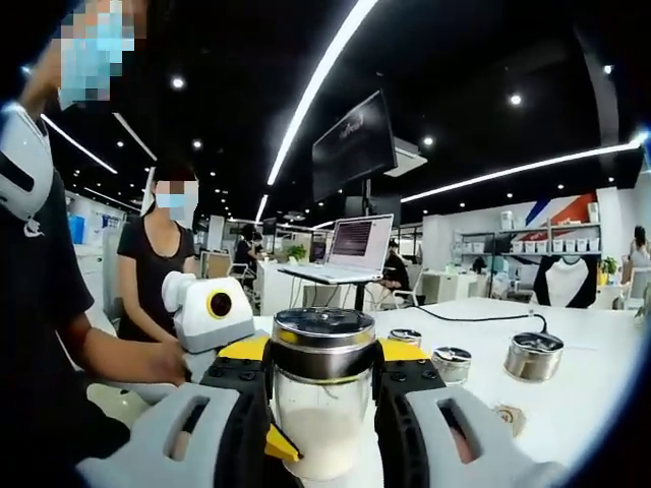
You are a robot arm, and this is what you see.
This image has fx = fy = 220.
In this photo, does point 431,370 lie less than 4 cm from the point the shot was taken from?
Options: No | Yes
No
Camera-to-point 463,111 range?
Options: 318 cm | 205 cm
205 cm
How distant is point 431,370 from point 364,391 in centimeters?
4 cm
Who is nearer to the camera, point 227,209 or point 364,391?
Options: point 364,391 | point 227,209
point 364,391
